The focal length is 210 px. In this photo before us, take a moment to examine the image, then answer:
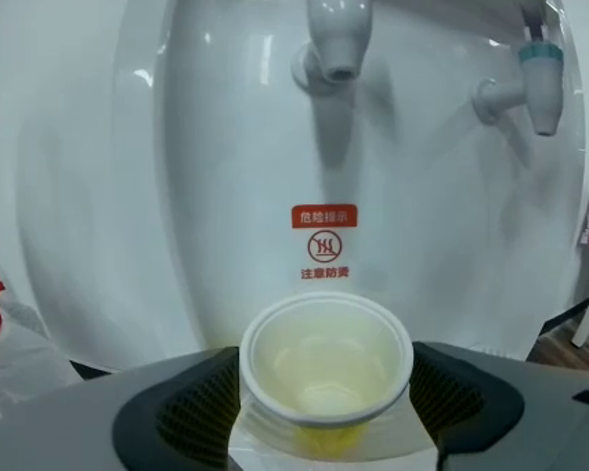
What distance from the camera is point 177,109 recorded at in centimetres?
8.1

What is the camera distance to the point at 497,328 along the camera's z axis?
0.12m

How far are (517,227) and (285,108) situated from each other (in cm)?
16.8

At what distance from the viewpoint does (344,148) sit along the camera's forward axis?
90 millimetres

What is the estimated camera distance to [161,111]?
0.08 metres

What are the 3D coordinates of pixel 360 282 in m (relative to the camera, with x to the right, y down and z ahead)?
(0.035, 0.025, 0.106)

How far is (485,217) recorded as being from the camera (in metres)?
0.10

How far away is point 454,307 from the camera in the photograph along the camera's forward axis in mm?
111

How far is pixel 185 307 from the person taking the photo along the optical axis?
0.10m

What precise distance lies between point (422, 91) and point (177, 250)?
144 mm

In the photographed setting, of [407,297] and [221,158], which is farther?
[407,297]

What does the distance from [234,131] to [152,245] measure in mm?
66

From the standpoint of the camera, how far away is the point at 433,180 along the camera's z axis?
93 mm

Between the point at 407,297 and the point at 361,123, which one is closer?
the point at 361,123

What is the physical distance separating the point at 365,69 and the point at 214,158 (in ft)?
0.26

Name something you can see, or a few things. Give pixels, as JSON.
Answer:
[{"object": "red tap", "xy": [336, 0]}]

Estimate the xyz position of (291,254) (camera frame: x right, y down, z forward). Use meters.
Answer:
(-0.002, 0.009, 0.100)
